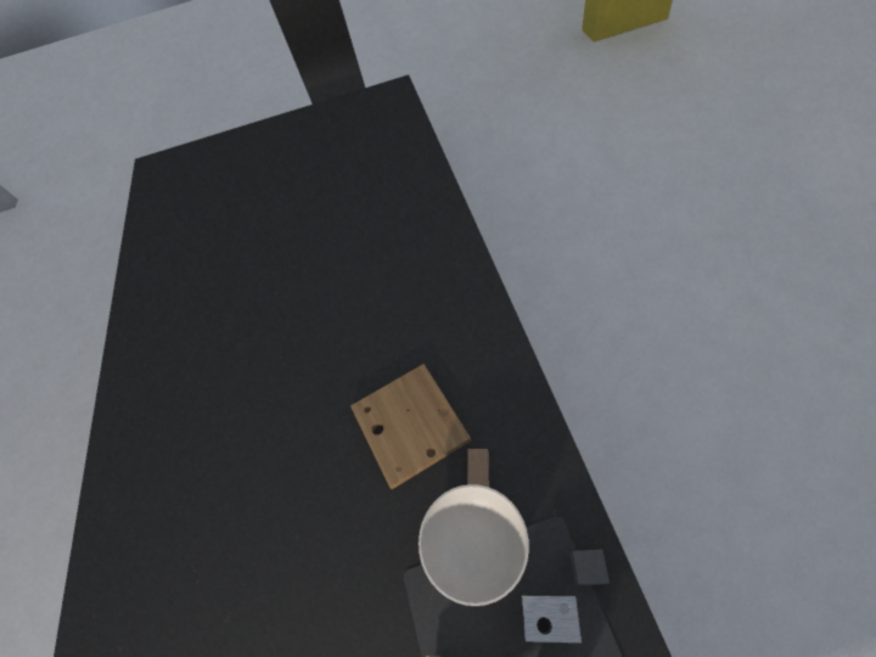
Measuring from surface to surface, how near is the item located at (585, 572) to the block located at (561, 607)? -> 0.015 m
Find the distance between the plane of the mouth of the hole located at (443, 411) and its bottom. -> 0.003 m
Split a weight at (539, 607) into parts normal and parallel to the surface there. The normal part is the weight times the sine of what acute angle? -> 90°
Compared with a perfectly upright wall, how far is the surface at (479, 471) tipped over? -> 90°
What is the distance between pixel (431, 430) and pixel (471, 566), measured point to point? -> 0.215 m
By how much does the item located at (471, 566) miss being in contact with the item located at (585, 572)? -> 0.062 m
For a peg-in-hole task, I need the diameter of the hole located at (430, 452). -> 0.016 m
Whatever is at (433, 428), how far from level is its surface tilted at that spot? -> 0°
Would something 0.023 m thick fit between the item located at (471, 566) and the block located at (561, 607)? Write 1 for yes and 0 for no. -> 0
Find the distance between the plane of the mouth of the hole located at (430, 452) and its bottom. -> 0.014 m
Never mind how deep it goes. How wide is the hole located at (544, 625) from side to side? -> 0.019 m
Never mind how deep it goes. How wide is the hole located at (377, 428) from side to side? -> 0.022 m
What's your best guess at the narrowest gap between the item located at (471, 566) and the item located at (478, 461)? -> 0.023 m
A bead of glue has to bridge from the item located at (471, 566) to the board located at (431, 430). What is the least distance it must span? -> 0.074 m
